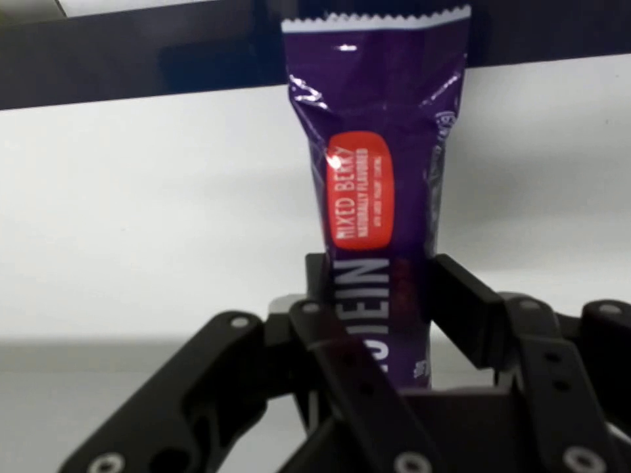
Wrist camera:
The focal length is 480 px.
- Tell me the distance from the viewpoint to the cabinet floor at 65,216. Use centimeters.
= 27
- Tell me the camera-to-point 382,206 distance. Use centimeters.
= 15
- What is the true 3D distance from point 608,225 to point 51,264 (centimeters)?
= 33
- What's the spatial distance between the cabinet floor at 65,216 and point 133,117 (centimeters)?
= 10
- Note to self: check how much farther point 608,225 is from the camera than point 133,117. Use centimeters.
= 5
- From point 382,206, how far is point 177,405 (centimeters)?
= 8
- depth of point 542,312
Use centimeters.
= 13
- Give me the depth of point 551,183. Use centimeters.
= 23
